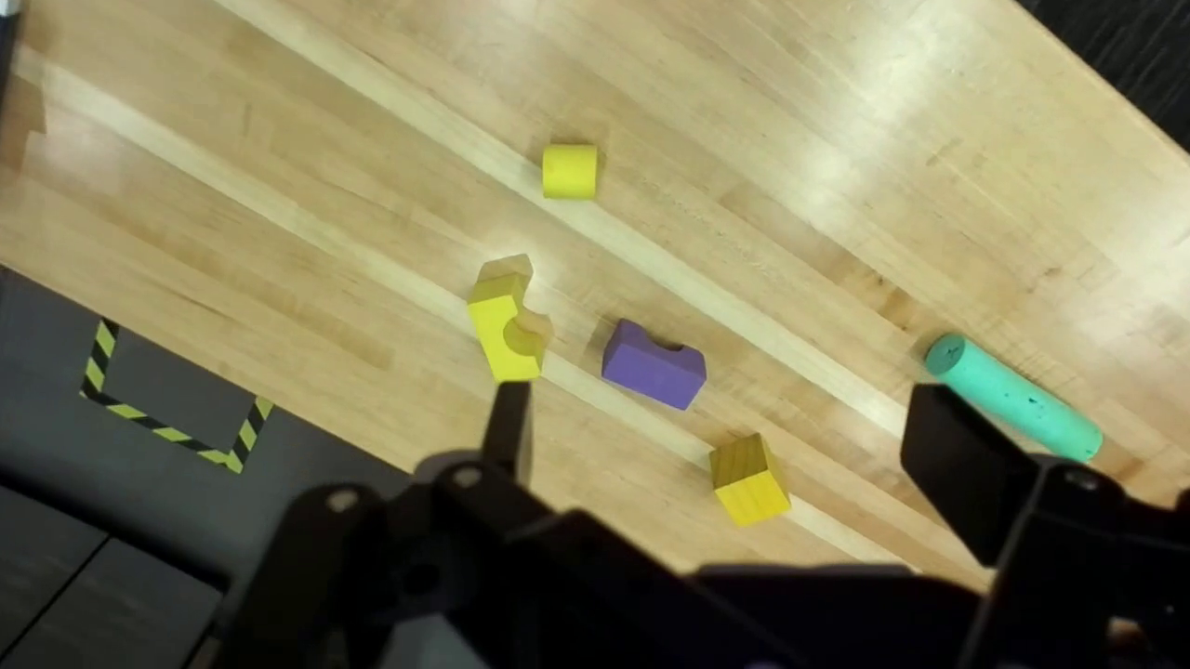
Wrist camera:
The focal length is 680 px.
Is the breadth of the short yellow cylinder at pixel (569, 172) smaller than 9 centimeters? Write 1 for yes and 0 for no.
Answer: 1
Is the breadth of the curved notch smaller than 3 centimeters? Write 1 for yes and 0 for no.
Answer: 0
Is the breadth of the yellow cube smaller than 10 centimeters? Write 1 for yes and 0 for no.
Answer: 1
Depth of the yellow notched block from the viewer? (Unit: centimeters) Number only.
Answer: 52.6
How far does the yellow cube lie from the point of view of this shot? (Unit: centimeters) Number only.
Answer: 57.5
